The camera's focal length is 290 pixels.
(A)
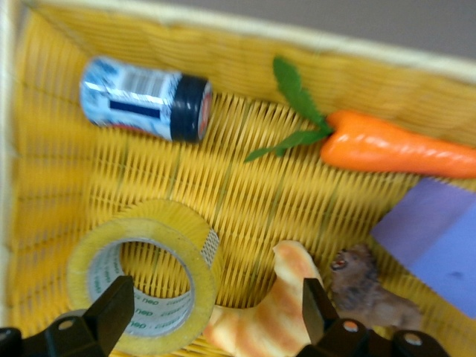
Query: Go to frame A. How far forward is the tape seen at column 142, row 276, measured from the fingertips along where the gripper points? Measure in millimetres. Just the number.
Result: 94
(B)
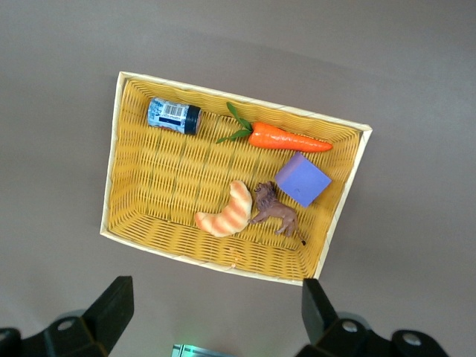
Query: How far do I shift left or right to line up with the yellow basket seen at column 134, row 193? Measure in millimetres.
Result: left 180
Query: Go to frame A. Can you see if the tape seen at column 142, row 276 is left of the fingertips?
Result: Yes.
